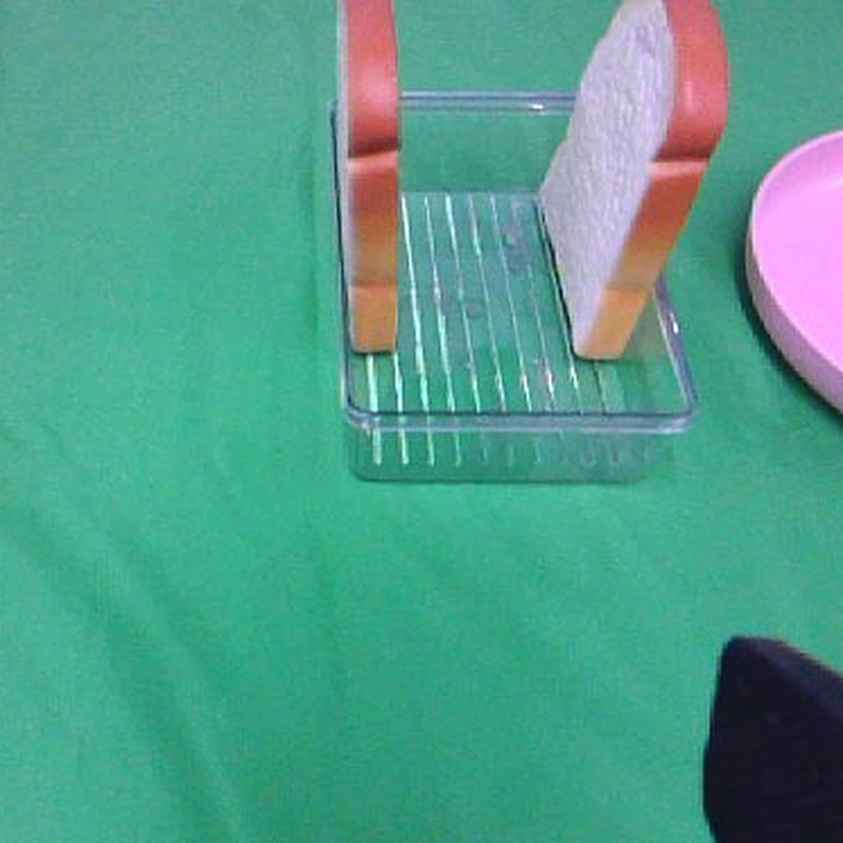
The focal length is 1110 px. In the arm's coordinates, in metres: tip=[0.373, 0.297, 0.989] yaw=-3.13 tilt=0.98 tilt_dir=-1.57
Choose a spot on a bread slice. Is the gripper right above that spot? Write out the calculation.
Bread slice: pixel (647, 123)
Spot straight below the gripper: below the picture
Error right in the picture ~ 0.138 m
Error up in the picture ~ 0.292 m
Picture right, in the arm's axes = (cos(yaw), sin(yaw)) = (cos(-3.13), sin(-3.13)) = (-1.000, -0.012)
Picture up, in the arm's axes = (-sin(yaw), cos(yaw)) = (0.012, -1.000)
Move = error right * picture right + error up * picture up = 0.138 * (-1.000, -0.012) + 0.292 * (0.012, -1.000) = (-0.134, -0.294) m
Goal = tip + move = (0.373, 0.297) + (-0.134, -0.294) = (0.239, 0.003) m
Length of the move = sqrt((-0.134)**2 + (-0.294)**2) = 0.323 m
Lined up (within 0.02 m)? 0.323 >= 0.02, so no
